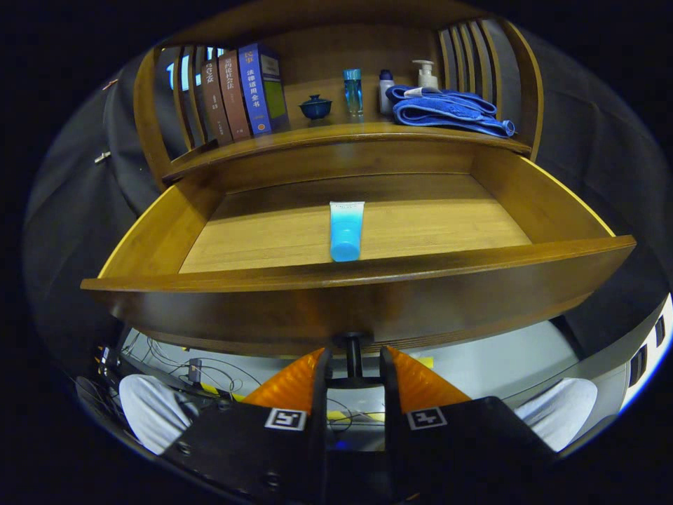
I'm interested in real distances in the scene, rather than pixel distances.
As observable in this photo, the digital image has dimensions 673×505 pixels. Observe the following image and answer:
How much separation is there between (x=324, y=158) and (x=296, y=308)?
1.036 ft

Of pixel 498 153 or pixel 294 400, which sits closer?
pixel 294 400

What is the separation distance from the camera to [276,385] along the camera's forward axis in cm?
8.9

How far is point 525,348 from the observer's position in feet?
2.127

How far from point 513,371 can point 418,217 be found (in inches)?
35.71

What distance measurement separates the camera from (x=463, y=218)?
269 millimetres

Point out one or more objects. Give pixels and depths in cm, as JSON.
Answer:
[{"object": "small drawer knob", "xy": [352, 344], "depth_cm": 12.6}]

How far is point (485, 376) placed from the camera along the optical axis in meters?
0.614

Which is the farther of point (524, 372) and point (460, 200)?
point (524, 372)

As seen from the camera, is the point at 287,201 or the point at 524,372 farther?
the point at 524,372

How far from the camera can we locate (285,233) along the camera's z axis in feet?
0.944

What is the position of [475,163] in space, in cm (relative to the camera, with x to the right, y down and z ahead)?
(24.0, -18.6, 32.3)

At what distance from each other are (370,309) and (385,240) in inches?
6.16

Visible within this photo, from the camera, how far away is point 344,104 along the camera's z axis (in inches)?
17.58

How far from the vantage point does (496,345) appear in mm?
698

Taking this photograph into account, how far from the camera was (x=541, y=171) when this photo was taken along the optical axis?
6.60 inches

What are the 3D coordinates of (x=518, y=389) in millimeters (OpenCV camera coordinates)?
(714, 629, 526)

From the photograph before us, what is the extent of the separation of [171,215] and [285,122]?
364 millimetres
